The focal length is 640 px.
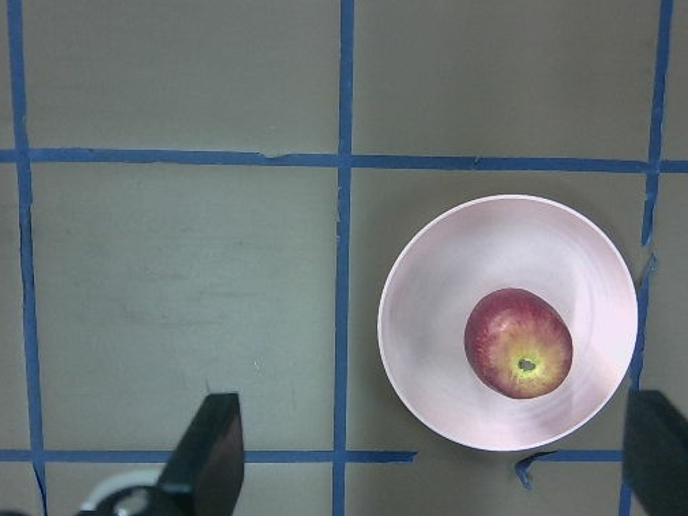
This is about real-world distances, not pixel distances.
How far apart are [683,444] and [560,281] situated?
1.265 feet

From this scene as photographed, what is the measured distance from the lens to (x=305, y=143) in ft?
1.57

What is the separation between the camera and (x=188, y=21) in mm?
469

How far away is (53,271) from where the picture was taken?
19.56 inches

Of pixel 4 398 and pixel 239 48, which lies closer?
pixel 239 48

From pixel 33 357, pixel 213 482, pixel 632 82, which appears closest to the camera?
pixel 213 482

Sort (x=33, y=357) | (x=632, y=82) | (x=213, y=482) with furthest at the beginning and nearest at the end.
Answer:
(x=33, y=357), (x=632, y=82), (x=213, y=482)

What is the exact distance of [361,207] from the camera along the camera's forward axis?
48.6 cm

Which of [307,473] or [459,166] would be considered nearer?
[459,166]

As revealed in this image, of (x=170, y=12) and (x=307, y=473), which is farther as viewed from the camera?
(x=307, y=473)

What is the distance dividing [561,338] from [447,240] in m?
0.11

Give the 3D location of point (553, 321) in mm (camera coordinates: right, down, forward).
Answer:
(142, 43, 424)

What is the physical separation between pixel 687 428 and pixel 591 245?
369 mm

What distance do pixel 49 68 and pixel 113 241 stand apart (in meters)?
0.13

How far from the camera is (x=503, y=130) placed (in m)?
0.48

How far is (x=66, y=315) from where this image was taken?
502 millimetres

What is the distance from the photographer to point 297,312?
1.635 ft

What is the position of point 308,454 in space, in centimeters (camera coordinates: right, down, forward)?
(-2.8, 15.7, 51.5)

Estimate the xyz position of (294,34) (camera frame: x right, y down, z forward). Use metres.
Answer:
(-0.036, -0.164, 0.469)

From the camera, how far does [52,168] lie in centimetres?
48.6

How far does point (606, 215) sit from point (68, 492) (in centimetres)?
47.7

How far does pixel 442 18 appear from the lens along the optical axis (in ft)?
1.53

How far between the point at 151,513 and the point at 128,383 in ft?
1.43
